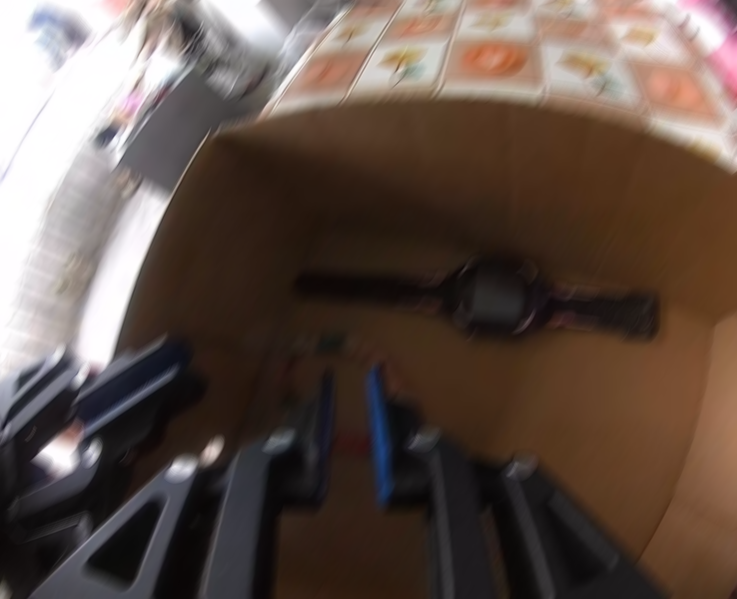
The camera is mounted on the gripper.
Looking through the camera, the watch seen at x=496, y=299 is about 15.6 cm away.
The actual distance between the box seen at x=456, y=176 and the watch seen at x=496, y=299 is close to 6.5 cm.
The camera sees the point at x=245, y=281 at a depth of 18.5 cm.
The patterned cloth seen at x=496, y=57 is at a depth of 22.7 cm.
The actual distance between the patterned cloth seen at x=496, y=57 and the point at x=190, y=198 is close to 30.1 cm.
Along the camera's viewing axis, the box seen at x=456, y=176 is 13.5 cm out.
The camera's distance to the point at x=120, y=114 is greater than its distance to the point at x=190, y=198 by 79.6 cm.
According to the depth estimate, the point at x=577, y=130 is 8.4 cm from the camera.
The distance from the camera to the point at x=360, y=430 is 17.6 cm.
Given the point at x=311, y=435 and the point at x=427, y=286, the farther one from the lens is the point at x=427, y=286.
